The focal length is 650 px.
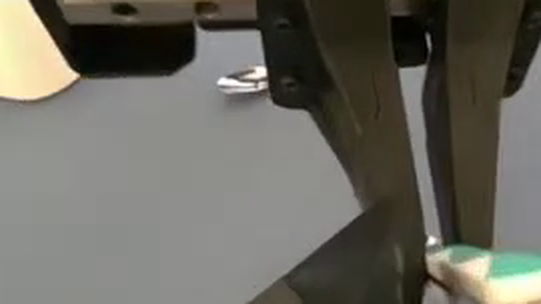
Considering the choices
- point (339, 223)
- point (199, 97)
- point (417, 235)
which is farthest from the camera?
point (199, 97)

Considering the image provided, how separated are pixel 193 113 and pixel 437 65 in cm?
29.6

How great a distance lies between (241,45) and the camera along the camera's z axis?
0.472 meters

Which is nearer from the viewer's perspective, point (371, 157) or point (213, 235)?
point (371, 157)

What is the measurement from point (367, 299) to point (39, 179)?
1.193 ft

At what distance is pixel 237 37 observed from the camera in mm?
480

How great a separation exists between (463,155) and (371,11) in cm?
3.7

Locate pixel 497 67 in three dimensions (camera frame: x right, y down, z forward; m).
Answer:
(0.049, -0.018, 0.133)

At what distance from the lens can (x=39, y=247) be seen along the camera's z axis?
0.364 meters

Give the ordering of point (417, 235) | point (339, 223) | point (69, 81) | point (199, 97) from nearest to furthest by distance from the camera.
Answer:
point (417, 235), point (339, 223), point (199, 97), point (69, 81)

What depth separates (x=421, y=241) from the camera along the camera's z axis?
12.7 centimetres

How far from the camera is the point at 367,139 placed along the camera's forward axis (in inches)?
5.26

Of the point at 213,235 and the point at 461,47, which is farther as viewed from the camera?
the point at 213,235

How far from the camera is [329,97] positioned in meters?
0.142

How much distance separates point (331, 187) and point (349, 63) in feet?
0.680

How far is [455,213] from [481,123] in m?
0.020

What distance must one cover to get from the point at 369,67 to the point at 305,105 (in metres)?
0.037

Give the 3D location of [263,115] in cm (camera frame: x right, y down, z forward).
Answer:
(-0.3, -2.3, 40.3)

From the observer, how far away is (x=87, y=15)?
0.169m

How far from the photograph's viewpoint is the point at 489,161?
128mm

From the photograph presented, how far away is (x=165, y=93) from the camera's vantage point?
447mm

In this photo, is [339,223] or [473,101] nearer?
[473,101]

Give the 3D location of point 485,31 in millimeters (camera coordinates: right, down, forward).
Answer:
(47, -26, 135)
